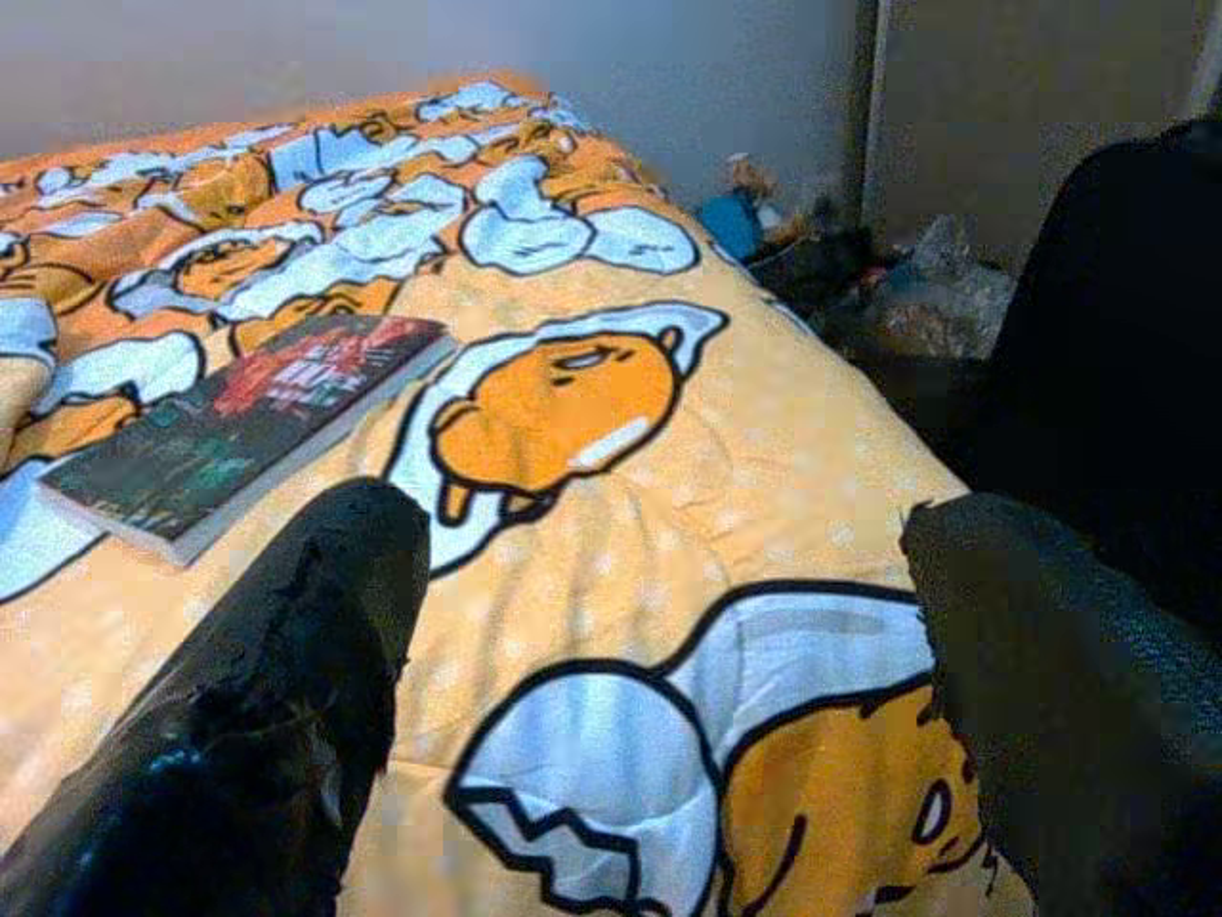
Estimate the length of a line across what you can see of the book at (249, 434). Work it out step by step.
True size ≈ 20.0 cm
Opposite edges: (99, 528), (431, 321)
Apparent size = √((431 − 99)² + (528 − 321)²) = 391 px
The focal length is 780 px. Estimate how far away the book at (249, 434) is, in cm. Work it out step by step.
Depth = focal length × true size ÷ apparent size = 780 × 20.0 ÷ 391 = 39.9 cm
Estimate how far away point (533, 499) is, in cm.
34.6
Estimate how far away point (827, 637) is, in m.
0.303
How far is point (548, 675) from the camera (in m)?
0.291
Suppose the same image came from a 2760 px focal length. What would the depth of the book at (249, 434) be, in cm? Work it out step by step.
Depth = focal length × true size ÷ apparent size = 2760 × 20.0 ÷ 391 = 141.2 cm
